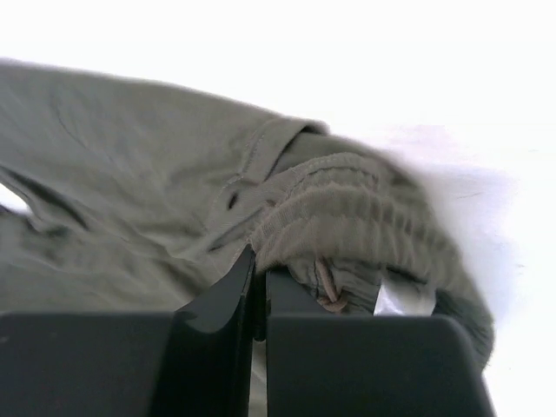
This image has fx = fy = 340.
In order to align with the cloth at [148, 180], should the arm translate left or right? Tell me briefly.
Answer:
Left, no doubt.
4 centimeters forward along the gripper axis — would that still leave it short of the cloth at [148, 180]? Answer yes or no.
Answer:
Yes
